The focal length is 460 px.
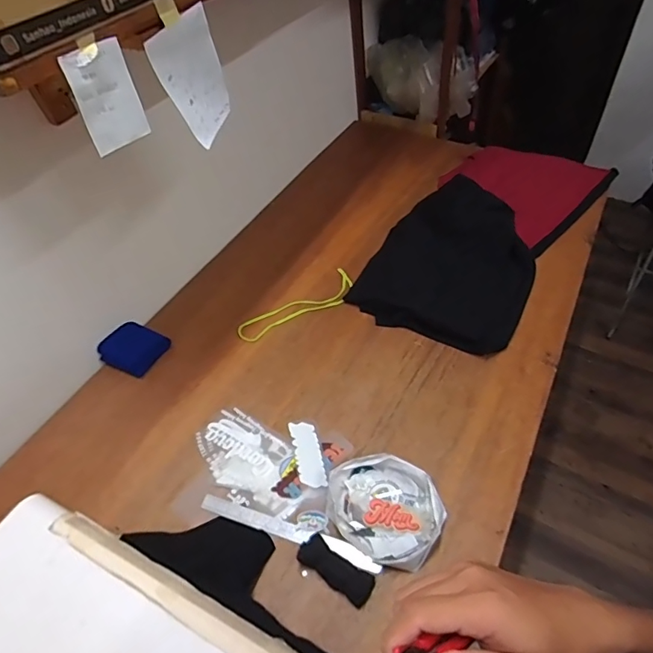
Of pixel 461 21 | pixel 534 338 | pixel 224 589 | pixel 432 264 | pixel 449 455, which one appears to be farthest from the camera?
pixel 461 21

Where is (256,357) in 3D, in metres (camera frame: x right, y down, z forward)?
(-0.153, 0.070, 1.052)

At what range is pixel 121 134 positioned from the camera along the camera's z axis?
581 mm

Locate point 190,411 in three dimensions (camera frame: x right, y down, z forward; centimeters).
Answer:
(-27.8, 17.6, 98.3)

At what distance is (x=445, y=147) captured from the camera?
152.1 centimetres

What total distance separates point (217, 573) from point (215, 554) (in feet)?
0.11

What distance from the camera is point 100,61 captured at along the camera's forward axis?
535 millimetres

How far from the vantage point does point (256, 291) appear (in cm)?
119.6

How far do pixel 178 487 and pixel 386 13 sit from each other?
1628 mm

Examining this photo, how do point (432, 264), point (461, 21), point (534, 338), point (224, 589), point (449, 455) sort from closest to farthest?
point (224, 589) < point (449, 455) < point (534, 338) < point (432, 264) < point (461, 21)

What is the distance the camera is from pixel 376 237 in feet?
4.21

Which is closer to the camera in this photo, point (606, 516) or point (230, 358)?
point (230, 358)

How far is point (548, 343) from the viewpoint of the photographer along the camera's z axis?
99.3 cm

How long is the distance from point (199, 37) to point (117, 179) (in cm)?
46.8

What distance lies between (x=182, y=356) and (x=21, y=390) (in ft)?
0.98

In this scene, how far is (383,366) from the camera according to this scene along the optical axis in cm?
100.0

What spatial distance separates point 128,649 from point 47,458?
0.52 meters

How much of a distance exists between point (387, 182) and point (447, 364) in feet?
2.37

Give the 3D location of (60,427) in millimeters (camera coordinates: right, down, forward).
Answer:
(-543, 209, 1003)

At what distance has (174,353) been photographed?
1075mm

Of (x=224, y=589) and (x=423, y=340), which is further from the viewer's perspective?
(x=423, y=340)

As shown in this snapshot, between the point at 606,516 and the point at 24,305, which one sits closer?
the point at 24,305

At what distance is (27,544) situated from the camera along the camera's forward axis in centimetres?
65.8
